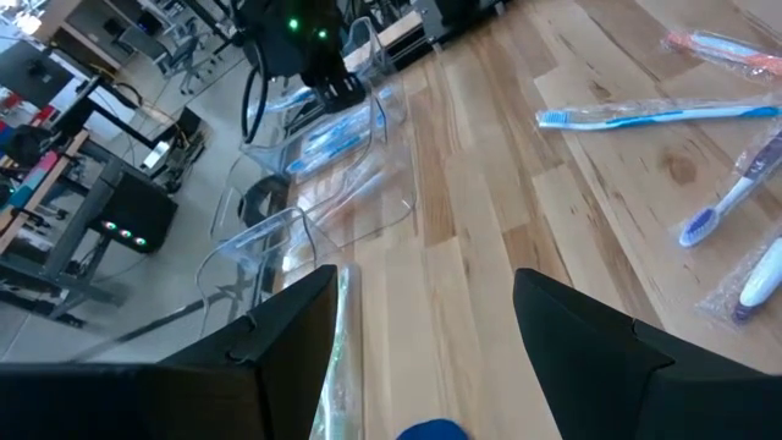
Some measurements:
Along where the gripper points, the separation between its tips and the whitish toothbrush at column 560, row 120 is 0.330 meters.
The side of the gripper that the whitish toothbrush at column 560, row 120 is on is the right.
